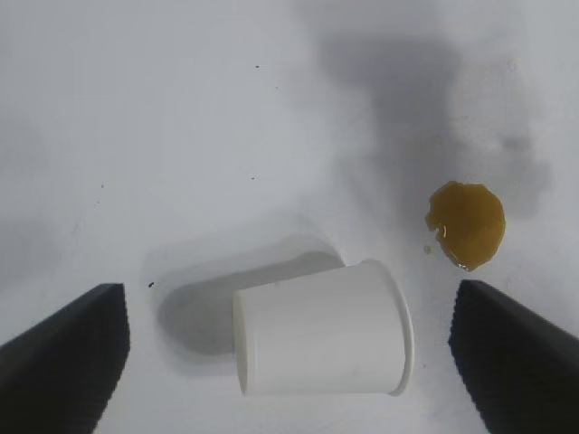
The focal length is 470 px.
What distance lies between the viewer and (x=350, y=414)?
0.284m

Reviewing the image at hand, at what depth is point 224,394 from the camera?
25.2 cm

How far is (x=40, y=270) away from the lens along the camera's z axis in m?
0.217

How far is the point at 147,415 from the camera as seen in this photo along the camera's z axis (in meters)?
0.237

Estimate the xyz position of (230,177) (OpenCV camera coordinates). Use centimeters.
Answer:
(-3.5, -1.5, 25.1)

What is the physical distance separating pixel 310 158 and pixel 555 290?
218 millimetres

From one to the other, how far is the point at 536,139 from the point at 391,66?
0.130 m

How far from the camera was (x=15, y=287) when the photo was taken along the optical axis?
0.700 ft

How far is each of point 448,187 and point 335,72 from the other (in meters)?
0.106

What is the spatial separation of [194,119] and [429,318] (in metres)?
0.193

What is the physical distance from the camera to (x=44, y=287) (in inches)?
8.58

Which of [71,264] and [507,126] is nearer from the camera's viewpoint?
[71,264]

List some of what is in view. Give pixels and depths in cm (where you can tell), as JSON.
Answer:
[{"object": "stain", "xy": [467, 224], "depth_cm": 30.8}, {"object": "cup", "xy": [321, 329]}]

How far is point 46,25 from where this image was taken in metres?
0.216

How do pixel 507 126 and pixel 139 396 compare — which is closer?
pixel 139 396

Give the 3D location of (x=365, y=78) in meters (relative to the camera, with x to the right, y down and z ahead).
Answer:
(0.042, -0.077, 0.283)

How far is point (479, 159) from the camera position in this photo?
319mm
